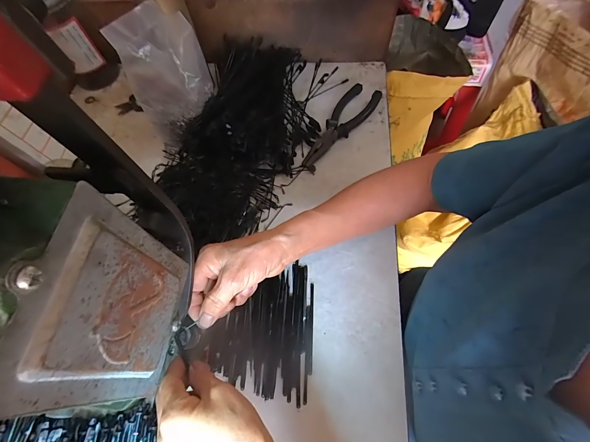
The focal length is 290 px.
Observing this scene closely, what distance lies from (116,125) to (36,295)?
0.48 metres

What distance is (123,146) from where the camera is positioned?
489 millimetres

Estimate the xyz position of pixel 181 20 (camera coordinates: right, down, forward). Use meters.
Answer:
(-0.151, -0.267, 0.391)

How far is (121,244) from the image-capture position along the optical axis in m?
0.15

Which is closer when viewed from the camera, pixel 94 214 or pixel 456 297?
pixel 94 214

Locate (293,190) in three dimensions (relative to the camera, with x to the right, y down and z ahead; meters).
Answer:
(-0.002, -0.044, 0.428)

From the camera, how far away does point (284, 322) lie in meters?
0.34

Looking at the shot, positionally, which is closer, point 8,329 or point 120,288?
point 8,329

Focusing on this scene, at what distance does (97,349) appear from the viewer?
0.14 metres

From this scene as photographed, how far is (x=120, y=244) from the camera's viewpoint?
0.15 metres

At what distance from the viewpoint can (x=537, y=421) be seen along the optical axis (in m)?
0.18

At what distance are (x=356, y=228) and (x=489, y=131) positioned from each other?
2.263 feet

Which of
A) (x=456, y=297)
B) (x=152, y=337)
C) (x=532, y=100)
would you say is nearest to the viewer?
(x=152, y=337)

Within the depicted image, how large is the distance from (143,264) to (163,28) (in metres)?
0.36

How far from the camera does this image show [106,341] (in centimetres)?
14.0

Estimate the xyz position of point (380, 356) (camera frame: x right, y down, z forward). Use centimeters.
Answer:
(9.3, 14.7, 32.1)

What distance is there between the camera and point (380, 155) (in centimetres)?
44.5

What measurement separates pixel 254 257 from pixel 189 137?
0.794 ft

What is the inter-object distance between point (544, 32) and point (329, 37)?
645 mm

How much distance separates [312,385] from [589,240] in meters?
0.27

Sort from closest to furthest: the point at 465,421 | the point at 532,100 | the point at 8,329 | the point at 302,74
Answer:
the point at 8,329, the point at 465,421, the point at 302,74, the point at 532,100

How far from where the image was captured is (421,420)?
0.26m
